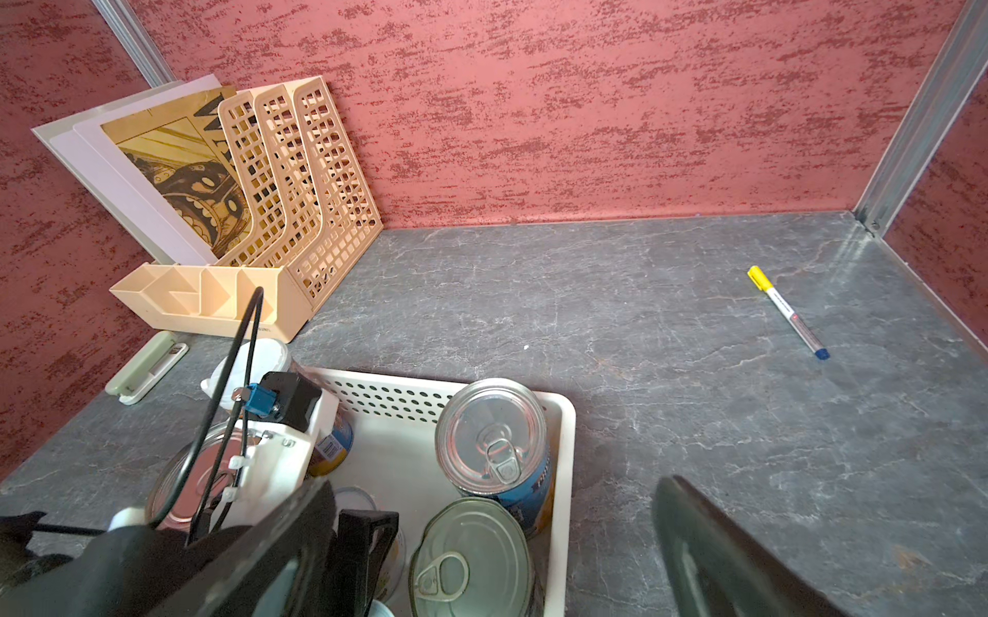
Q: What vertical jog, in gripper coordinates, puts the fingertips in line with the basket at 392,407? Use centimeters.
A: 17.8 down
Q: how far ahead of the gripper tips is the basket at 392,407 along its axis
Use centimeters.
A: 22.8
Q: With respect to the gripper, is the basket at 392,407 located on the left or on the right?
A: left
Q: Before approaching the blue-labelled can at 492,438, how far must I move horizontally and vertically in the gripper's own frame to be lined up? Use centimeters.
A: 0.2 right and 11.2 down
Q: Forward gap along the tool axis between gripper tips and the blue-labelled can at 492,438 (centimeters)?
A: 12.6
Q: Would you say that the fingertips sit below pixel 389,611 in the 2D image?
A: no
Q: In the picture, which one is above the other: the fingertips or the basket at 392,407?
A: the basket at 392,407
